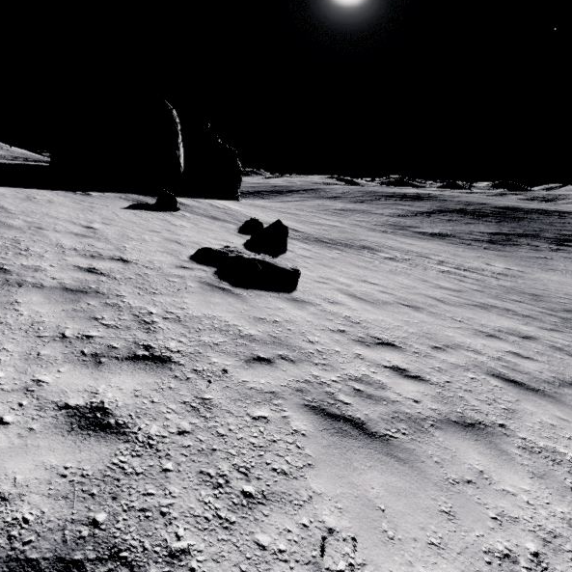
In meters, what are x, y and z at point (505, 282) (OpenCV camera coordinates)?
(12.59, -0.19, 17.93)

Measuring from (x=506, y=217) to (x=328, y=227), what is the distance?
33.5m

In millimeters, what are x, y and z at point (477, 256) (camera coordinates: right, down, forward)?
(15448, -2372, 25231)

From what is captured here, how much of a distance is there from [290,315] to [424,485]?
3.71 m

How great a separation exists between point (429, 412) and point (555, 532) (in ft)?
4.89

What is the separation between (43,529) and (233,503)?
1.13 m

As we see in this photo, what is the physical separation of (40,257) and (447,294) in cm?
1319

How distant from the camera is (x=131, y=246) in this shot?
8.12 metres

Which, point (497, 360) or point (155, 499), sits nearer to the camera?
point (155, 499)

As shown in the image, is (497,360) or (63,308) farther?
(497,360)

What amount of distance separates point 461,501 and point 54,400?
145 inches

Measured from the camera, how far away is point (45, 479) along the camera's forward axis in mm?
2006

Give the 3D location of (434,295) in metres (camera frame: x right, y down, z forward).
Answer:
(5.62, 0.38, 11.79)

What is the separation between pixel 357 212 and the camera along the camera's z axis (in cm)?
4453

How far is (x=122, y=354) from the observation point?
3.53m

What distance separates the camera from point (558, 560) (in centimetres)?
235

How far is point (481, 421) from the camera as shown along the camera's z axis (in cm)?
406

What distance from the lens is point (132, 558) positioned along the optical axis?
171 centimetres

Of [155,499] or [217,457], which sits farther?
[217,457]

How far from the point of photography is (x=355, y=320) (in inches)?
269

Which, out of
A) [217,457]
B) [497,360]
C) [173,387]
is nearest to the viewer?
[217,457]

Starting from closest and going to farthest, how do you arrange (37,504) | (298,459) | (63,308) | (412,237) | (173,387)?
(37,504)
(298,459)
(173,387)
(63,308)
(412,237)

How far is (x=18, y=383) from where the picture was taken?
274cm
